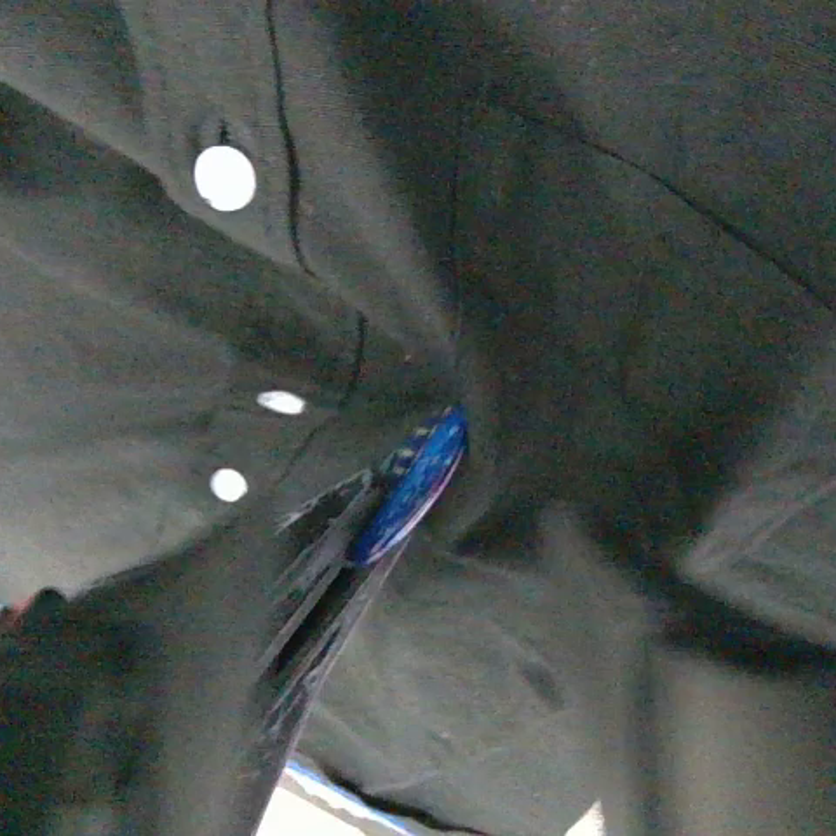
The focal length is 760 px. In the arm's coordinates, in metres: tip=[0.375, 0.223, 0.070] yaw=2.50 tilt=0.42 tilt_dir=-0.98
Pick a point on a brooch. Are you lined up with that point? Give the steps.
Brooch: pixel (410, 479)
Going straight down, the gripper lands at: (479, 405)
Offset right in the image ≈ -0.009 m
Offset up in the image ≈ -0.010 m
Image right, in the arm's axes = (cos(yaw), sin(yaw)) = (cos(2.50), sin(2.50)) = (-0.801, 0.598)
Image up, in the arm's axes = (-sin(yaw), cos(yaw)) = (-0.598, -0.801)
Move = offset right × image right + offset up × image up = -0.009 × (-0.801, 0.598) + (-0.010) × (-0.598, -0.801) = (0.013, 0.003) m
New position = tip + move = (0.375, 0.223) + (0.013, 0.003) = (0.388, 0.226) m
Distance to move = √(0.013² + 0.003²) = 0.013 m
Lined up (within 0.02 m)? 0.013 < 0.02, so yes
